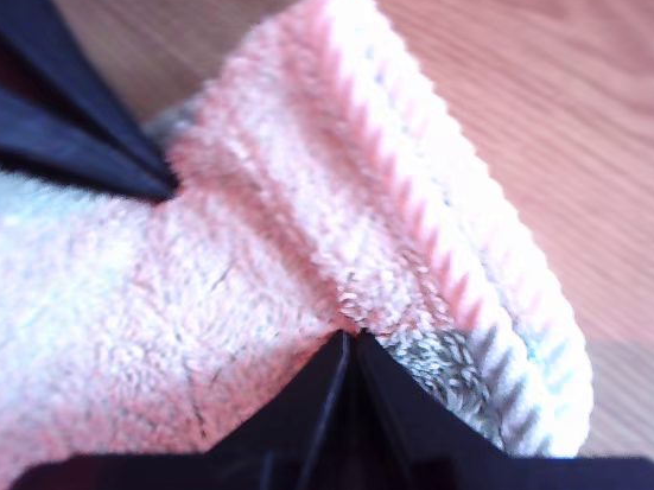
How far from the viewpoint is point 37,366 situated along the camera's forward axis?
0.434 feet

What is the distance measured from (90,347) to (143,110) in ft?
0.24

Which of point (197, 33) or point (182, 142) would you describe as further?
point (197, 33)

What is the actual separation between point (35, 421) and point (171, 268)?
4.6cm

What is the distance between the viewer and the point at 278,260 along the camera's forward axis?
0.13 metres

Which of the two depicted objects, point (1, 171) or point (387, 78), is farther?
point (1, 171)

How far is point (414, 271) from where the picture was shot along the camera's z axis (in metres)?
0.12

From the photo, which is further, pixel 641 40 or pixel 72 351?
pixel 641 40

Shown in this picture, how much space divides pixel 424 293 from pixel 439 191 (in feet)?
0.07

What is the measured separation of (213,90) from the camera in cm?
13.3

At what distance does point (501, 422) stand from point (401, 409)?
0.101 ft

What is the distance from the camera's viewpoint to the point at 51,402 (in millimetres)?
130

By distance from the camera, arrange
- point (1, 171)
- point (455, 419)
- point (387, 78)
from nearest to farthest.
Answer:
point (455, 419)
point (387, 78)
point (1, 171)

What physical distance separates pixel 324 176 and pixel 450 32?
79mm

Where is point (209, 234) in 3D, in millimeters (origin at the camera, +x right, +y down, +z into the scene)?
(-30, -3, 136)

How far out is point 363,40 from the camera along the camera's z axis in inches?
4.67

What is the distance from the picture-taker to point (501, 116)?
15.8cm

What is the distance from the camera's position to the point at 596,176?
15.1 centimetres

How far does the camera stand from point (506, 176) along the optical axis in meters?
0.15

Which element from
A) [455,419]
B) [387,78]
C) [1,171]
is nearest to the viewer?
[455,419]

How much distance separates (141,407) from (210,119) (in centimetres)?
7.0

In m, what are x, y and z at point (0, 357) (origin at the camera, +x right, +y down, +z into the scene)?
(-0.079, 0.027, 0.133)

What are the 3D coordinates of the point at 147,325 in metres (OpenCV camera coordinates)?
(-0.043, 0.020, 0.133)
